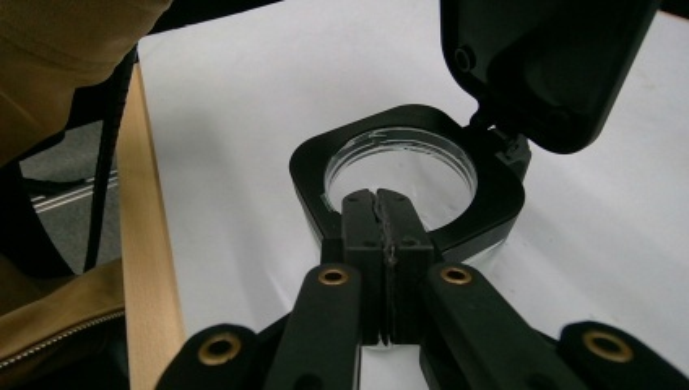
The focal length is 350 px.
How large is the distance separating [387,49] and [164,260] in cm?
28.1

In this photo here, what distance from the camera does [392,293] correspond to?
7.6cm

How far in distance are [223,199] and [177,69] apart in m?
0.20

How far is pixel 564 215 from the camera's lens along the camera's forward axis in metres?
0.21

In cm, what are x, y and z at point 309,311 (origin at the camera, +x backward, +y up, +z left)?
(-5.9, -1.9, 0.6)

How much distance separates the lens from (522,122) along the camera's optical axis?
0.13 m

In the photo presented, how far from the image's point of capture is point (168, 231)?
0.750 ft

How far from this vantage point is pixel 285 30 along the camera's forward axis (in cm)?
40.3

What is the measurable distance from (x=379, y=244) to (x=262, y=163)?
202 millimetres

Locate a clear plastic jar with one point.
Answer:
(407, 174)

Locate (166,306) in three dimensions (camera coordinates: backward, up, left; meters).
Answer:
(-0.214, -0.068, 0.108)

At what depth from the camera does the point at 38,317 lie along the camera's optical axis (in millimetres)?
230

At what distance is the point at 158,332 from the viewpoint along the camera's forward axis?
204mm

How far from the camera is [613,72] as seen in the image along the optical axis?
0.10 metres

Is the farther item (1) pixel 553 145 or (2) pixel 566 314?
(2) pixel 566 314

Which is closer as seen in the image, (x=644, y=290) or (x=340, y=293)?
(x=340, y=293)

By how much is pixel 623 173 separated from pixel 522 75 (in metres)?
0.16

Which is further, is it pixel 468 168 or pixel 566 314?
pixel 566 314
